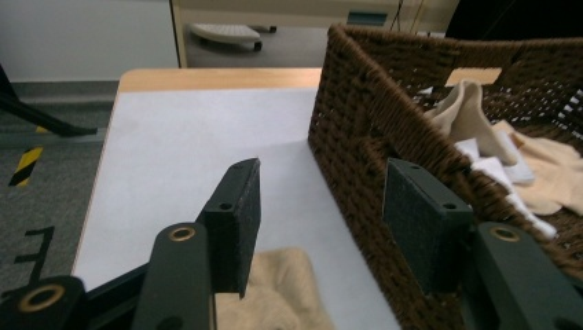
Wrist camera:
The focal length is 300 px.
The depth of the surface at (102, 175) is 26.2 centimetres.
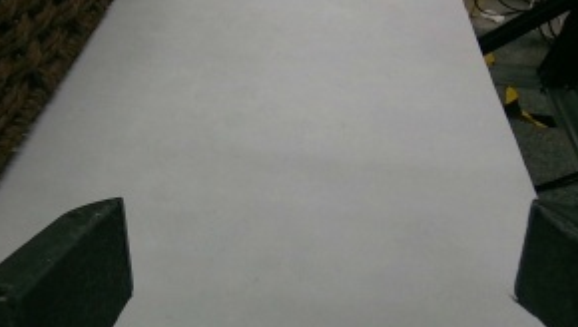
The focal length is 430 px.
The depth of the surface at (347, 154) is 19.4 centimetres.
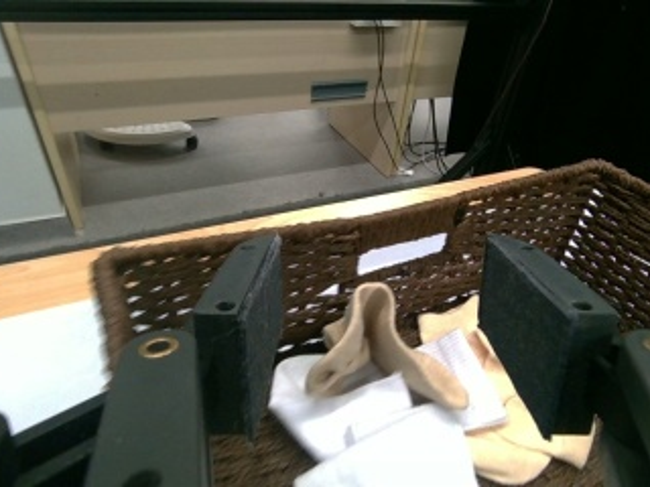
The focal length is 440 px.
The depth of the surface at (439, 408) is 25.7 centimetres.
